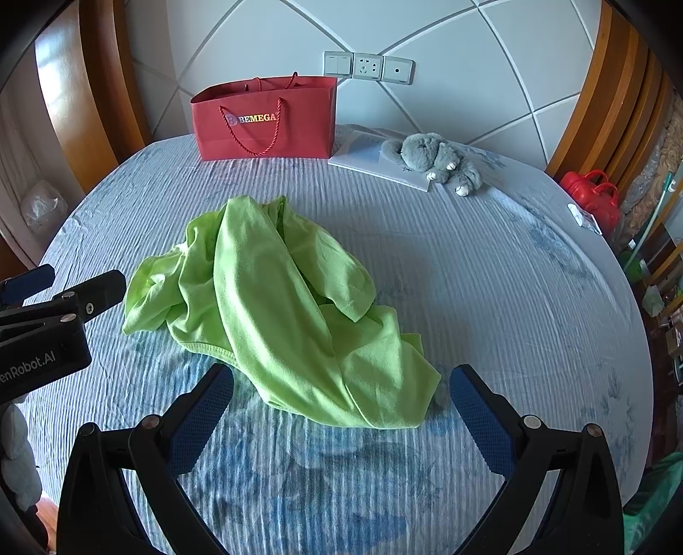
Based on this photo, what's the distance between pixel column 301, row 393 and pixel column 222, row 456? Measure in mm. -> Close to 109 millimeters.
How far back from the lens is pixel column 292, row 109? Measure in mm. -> Somewhere near 361 millimeters.
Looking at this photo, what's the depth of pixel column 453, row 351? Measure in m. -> That's 0.268 meters.
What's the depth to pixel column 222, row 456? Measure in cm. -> Approximately 19.9 centimeters.
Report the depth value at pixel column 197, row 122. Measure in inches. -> I'd estimate 14.5 inches.
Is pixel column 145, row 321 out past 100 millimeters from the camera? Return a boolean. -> True
